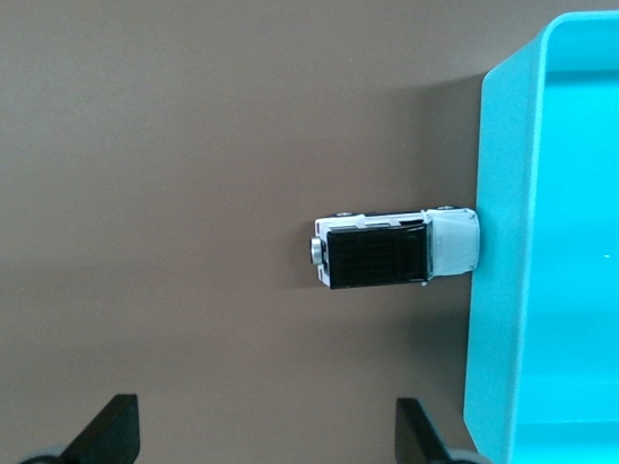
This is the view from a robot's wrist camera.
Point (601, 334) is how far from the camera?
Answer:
0.373 meters.
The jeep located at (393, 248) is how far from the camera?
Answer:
0.310 meters.
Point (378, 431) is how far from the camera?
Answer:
0.384 meters.
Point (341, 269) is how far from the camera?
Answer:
0.312 meters.
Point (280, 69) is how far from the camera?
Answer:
0.332 meters.
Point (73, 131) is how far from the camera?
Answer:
0.334 meters.
